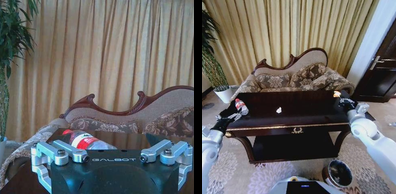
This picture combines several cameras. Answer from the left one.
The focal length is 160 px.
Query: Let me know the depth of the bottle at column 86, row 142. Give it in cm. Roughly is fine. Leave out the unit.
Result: 34
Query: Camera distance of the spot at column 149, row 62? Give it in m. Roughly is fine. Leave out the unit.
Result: 2.33
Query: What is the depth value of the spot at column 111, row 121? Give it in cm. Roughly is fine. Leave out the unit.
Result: 169
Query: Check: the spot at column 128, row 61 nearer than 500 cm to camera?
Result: Yes.
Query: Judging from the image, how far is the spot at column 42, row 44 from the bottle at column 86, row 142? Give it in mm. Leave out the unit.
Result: 2223
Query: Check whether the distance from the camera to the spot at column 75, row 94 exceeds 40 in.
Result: Yes.
